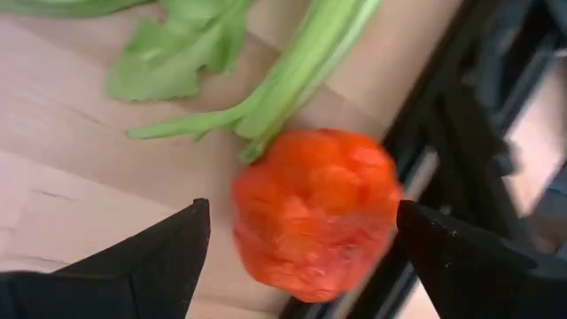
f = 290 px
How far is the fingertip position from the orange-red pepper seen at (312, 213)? ~0.6 cm
